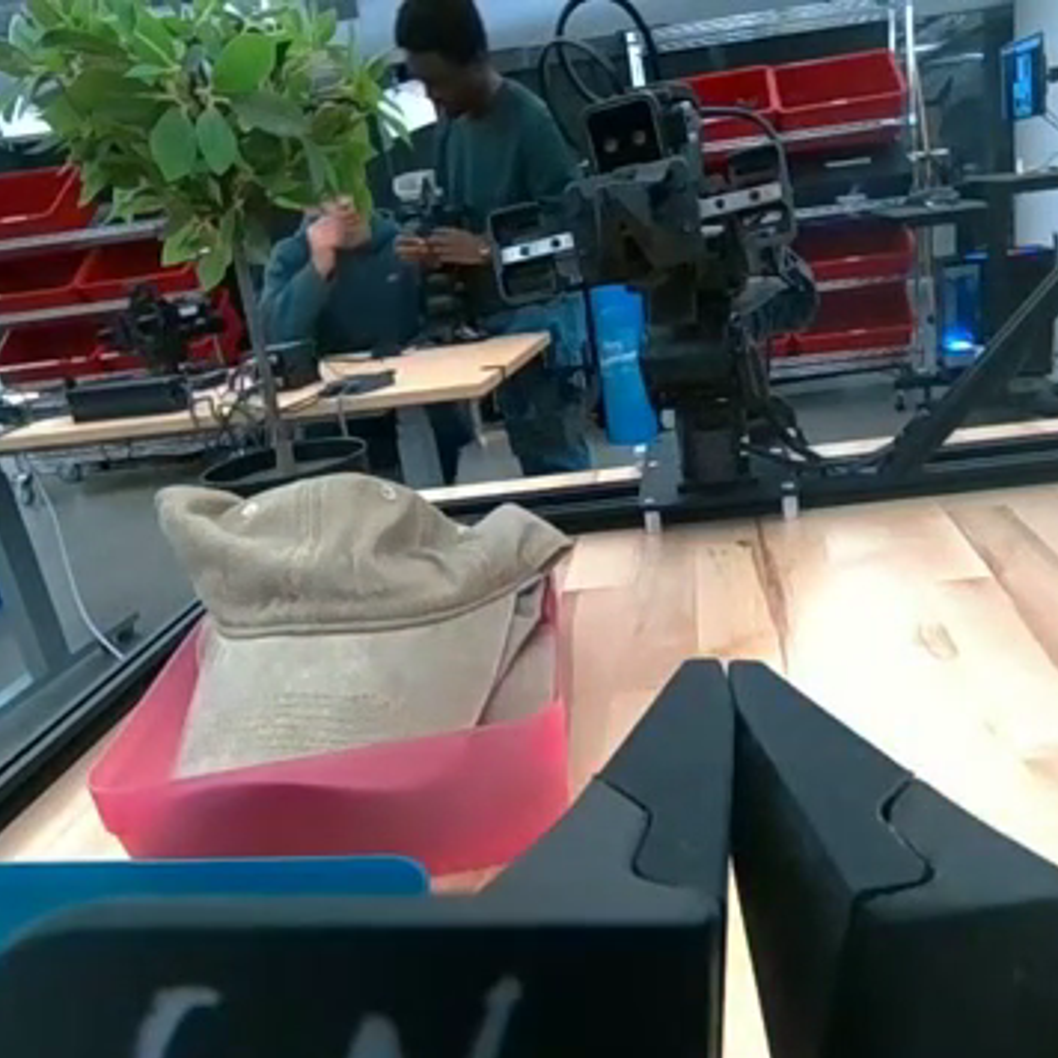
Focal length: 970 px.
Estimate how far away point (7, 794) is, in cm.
49.6
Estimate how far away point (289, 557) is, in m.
0.433
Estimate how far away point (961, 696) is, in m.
0.476
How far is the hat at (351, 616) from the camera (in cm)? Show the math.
Physical size ≈ 15.4 cm
Endpoints: (206, 629), (535, 601)
Apparent size = √((535 − 206)² + (629 − 601)²) = 330 px
Distance = focal length × physical size / apparent size = 970 × 15.4 / 330 = 45.3 cm
